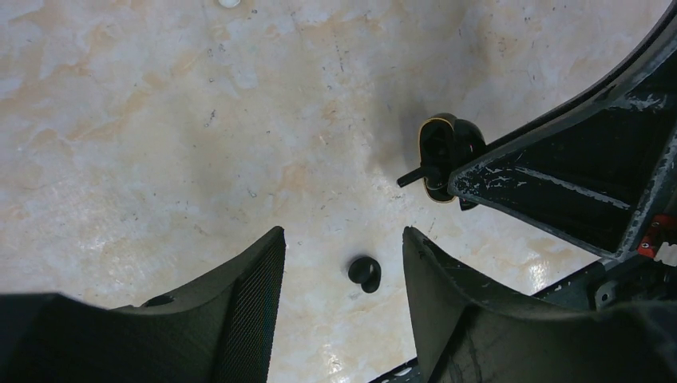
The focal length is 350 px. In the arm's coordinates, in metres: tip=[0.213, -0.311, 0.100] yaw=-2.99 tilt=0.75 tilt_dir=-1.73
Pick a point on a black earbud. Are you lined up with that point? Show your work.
Black earbud: at (365, 267)
Spot straight below the gripper: (308, 199)
Gap right in the picture: about 0.038 m
Gap up in the picture: about -0.048 m
Picture right, in the arm's axes = (cos(yaw), sin(yaw)) = (cos(-2.99), sin(-2.99)) = (-0.989, -0.151)
Picture up, in the arm's axes = (-sin(yaw), cos(yaw)) = (0.151, -0.989)
Move = gap right * picture right + gap up * picture up = 0.038 * (-0.989, -0.151) + (-0.048) * (0.151, -0.989) = (-0.045, 0.042) m
Target = tip + move = (0.213, -0.311) + (-0.045, 0.042) = (0.168, -0.269) m
Length of the move = sqrt((-0.045)^2 + 0.042^2) = 0.062 m
Lined up (within 0.02 m)? 0.062 >= 0.02, so no
